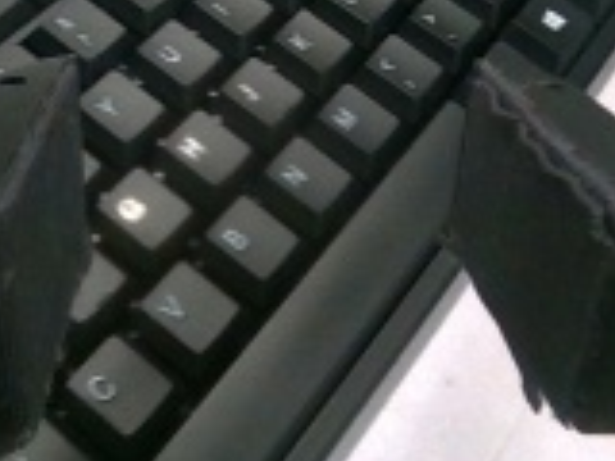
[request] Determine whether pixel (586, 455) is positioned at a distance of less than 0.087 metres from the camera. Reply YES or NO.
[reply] NO.
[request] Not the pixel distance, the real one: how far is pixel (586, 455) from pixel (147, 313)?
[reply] 0.093 metres.
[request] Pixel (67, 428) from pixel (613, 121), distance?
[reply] 0.096 metres.
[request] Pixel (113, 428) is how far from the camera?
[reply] 0.137 metres.
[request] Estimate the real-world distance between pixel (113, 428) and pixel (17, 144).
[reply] 0.065 metres.
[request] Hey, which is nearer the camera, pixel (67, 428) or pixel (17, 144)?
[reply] Pixel (17, 144).
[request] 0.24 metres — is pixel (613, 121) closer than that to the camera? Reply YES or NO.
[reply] YES.
